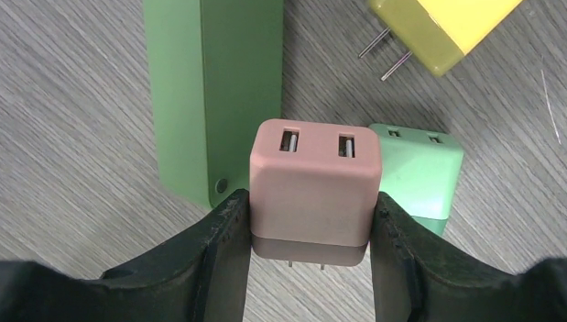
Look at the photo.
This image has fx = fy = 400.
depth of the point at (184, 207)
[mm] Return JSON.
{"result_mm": 216}
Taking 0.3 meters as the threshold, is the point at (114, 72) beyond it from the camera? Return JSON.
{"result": false}
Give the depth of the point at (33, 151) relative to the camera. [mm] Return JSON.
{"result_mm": 216}
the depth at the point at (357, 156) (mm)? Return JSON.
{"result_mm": 117}
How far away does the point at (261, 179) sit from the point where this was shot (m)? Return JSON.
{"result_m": 0.118}
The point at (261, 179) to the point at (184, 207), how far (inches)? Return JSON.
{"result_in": 4.3}
